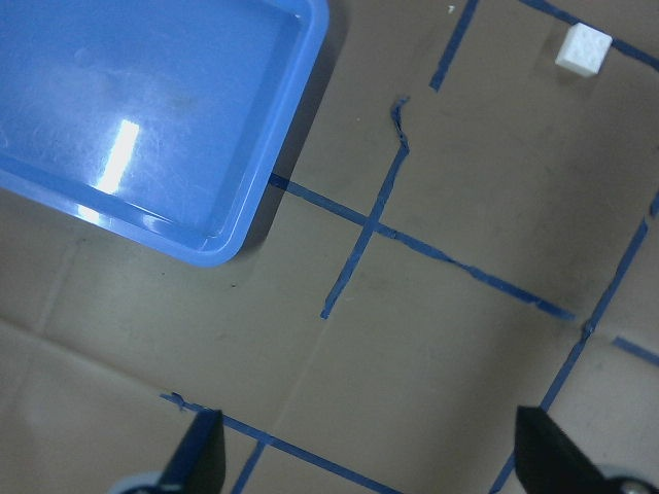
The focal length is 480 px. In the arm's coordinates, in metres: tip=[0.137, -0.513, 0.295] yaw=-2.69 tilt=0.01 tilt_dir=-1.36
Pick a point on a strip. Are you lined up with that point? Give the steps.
Strip: pixel (465, 20)
Spot straight below the gripper: (344, 281)
Offset right in the image ≈ 0.110 m
Offset up in the image ≈ 0.237 m
Image right, in the arm's axes = (cos(yaw), sin(yaw)) = (cos(-2.69), sin(-2.69)) = (-0.900, -0.436)
Image up, in the arm's axes = (-sin(yaw), cos(yaw)) = (0.436, -0.900)
Move = offset right × image right + offset up × image up = 0.110 × (-0.900, -0.436) + 0.237 × (0.436, -0.900) = (0.004, -0.261) m
Target = tip + move = (0.137, -0.513) + (0.004, -0.261) = (0.141, -0.774) m
Length of the move = √(0.004² + (-0.261)²) = 0.261 m
Lined up (within 0.02 m)? 0.261 ≥ 0.02, so no
